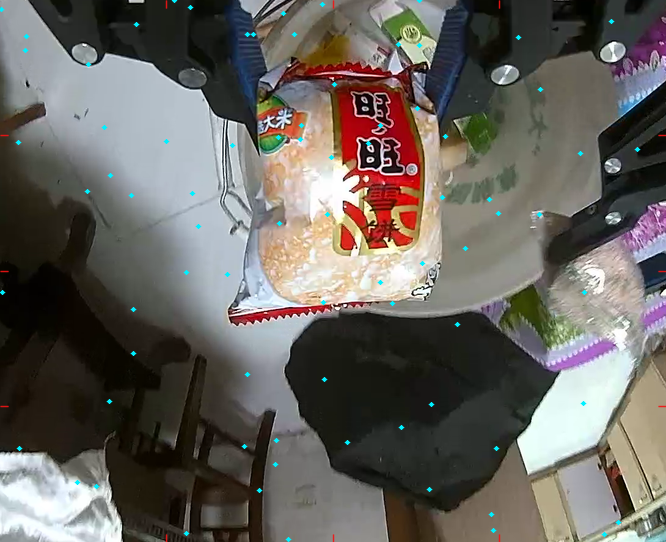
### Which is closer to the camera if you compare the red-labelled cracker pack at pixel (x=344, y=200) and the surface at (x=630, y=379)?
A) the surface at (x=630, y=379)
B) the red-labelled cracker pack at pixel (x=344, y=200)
B)

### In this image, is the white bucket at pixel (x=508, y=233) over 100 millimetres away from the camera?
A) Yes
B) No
A)

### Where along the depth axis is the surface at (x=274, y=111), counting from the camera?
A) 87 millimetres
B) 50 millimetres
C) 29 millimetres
A)

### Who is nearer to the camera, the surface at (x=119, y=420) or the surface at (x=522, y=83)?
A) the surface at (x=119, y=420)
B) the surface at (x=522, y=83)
B)

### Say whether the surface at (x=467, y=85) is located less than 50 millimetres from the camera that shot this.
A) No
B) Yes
A)

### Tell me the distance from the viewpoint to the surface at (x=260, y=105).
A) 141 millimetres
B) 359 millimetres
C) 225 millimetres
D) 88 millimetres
D)

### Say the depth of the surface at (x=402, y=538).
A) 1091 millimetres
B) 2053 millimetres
A)

